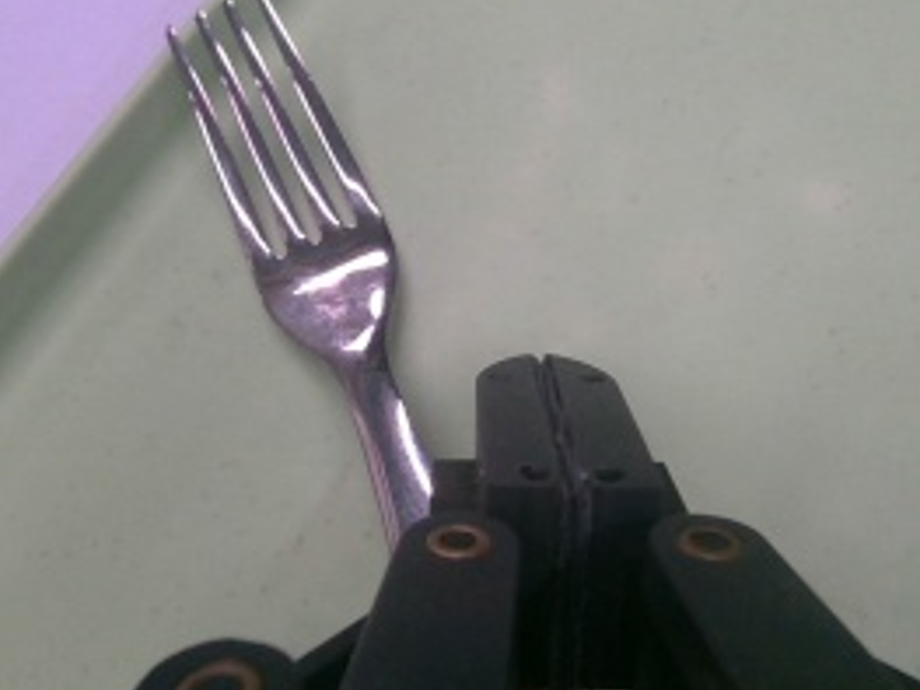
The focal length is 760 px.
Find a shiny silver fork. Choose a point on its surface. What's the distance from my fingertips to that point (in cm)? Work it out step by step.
Where the fingertips would meet: at (527, 429), depth ≈ 11.4 cm
Shiny silver fork: at (323, 278), depth ≈ 12.9 cm
Ahead = object depth - fingertip depth = 12.9 - 11.4 = 1.5 cm
Right of the fingertips ≈ -3.3 cm
Down from the fingertips ≈ -2.4 cm
Straight-line distance = √(ahead² + right² + down²) = √(1.5² + (-3.3)² + (-2.4)²) = 4.3 cm
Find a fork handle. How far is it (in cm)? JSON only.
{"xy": [397, 457], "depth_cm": 11.5}
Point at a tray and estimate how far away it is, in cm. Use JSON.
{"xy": [802, 187], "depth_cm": 12.7}
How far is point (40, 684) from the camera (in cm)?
11.3
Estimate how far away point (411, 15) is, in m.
0.147
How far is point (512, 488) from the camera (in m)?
0.076
